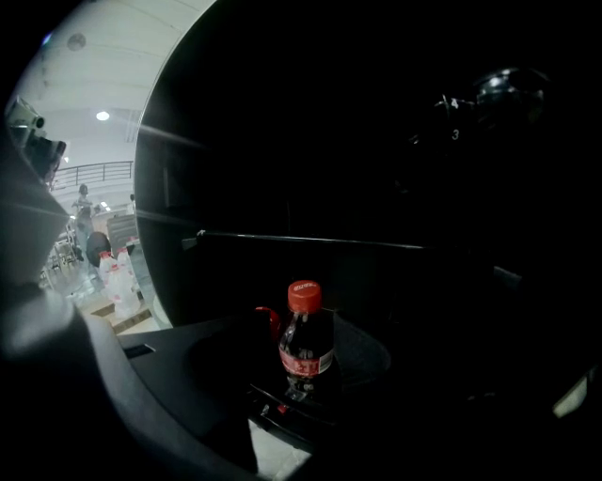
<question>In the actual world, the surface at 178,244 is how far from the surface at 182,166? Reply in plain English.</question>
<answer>Measured point to point, the surface at 178,244 and the surface at 182,166 are 0.106 m apart.</answer>
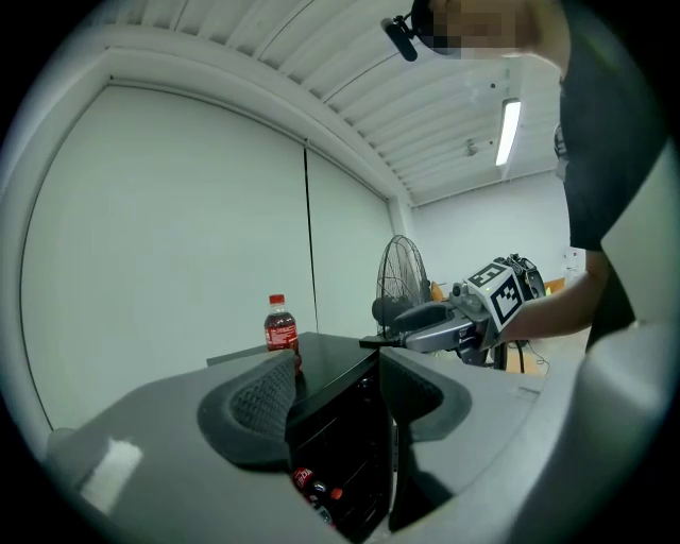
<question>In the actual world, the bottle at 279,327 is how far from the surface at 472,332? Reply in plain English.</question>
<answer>Measured point to point, the bottle at 279,327 and the surface at 472,332 are 0.301 m apart.</answer>
